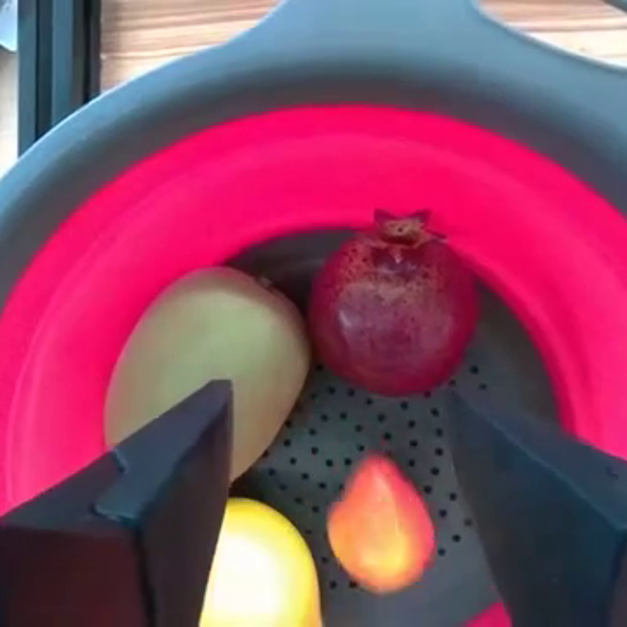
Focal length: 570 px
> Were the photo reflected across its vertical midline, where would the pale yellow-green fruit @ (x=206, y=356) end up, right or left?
right
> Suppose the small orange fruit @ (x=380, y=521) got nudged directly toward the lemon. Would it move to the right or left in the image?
left
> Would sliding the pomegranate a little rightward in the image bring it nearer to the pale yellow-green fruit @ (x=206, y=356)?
no
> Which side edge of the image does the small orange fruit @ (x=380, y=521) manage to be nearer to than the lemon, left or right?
right
